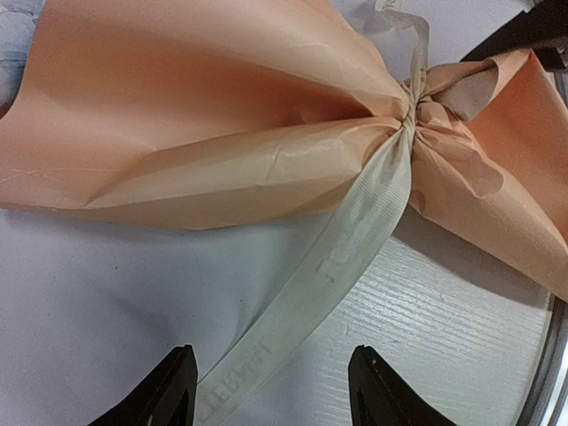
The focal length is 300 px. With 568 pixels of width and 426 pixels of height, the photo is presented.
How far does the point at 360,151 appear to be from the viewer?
0.10 m

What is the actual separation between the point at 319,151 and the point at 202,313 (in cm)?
10.1

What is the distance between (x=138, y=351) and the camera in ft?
0.46

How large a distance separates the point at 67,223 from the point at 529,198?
0.25 metres

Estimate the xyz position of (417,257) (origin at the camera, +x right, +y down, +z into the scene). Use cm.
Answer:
(7.6, 2.7, 14.9)

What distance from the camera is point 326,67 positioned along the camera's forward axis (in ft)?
0.32

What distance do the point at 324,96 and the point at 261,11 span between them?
0.04 metres

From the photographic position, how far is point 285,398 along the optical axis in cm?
13.1

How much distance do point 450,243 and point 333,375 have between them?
9.6 centimetres

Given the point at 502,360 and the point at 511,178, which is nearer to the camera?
the point at 511,178

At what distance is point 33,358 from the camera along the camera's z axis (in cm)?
13.5

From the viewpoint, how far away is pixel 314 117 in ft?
0.40

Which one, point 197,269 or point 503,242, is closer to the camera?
point 503,242

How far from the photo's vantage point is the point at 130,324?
14.3cm

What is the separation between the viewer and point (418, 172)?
12.0 cm

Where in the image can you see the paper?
[204,133]

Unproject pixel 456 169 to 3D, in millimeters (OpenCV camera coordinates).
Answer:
(73, -15, 107)

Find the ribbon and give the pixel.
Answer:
[359, 222]

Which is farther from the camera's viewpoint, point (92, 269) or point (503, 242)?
point (92, 269)
